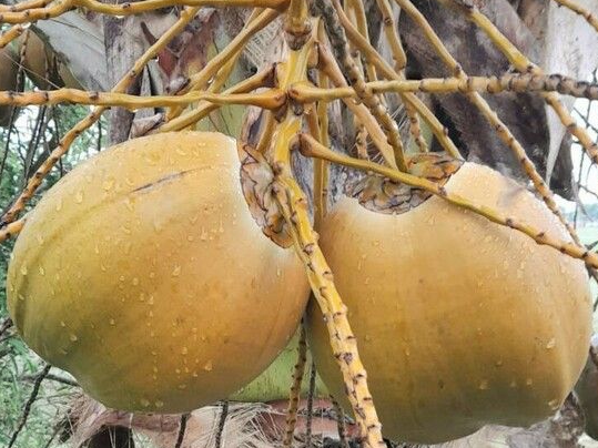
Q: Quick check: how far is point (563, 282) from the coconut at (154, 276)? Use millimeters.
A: 295 millimetres.
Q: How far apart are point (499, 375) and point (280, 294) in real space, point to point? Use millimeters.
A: 165 millimetres.
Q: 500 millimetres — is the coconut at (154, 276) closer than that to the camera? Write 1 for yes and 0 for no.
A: 0
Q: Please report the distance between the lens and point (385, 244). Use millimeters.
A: 967 millimetres.
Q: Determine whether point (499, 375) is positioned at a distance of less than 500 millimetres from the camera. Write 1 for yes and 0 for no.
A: 0
